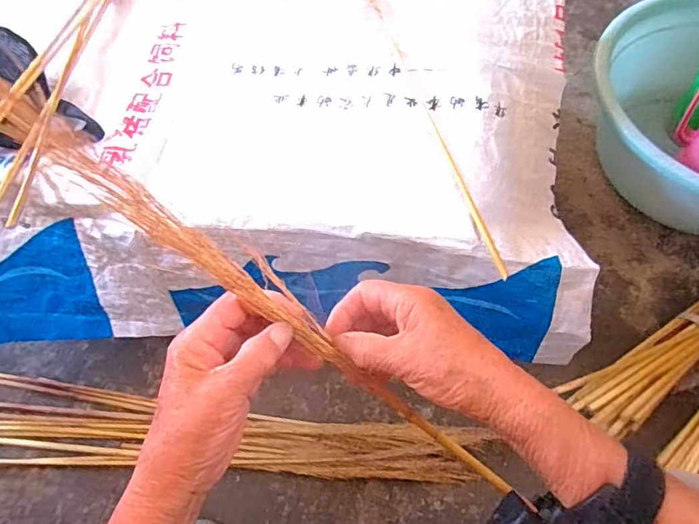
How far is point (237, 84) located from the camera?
2.129 ft

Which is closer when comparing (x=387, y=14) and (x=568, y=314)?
(x=568, y=314)

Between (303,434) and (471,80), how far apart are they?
533mm

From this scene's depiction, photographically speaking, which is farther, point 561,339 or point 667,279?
point 667,279

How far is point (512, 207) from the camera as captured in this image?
0.566 metres

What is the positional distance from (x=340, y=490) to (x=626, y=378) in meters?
0.430

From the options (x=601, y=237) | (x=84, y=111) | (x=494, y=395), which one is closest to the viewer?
(x=494, y=395)

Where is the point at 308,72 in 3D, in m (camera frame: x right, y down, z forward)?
(-0.054, -0.255, 0.644)

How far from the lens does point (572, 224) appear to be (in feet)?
2.678

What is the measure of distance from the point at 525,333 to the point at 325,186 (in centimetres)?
29.8

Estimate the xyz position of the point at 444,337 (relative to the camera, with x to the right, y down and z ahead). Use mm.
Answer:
(55, 43, 280)

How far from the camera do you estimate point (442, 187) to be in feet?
1.803

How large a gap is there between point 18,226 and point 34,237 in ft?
0.070

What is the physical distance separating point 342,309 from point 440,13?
51.7 cm

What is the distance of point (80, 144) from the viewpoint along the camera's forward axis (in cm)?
59.9

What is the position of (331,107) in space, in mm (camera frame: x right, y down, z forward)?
(-23, -199, 618)

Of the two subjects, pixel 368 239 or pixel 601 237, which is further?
pixel 601 237

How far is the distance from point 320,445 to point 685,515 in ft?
1.677

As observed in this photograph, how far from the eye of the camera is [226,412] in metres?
0.274

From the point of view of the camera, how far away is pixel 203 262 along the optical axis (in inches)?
10.86

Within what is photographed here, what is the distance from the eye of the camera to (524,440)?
26.9cm

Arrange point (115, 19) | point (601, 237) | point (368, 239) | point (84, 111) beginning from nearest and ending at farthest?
1. point (368, 239)
2. point (84, 111)
3. point (115, 19)
4. point (601, 237)

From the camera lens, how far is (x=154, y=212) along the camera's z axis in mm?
260
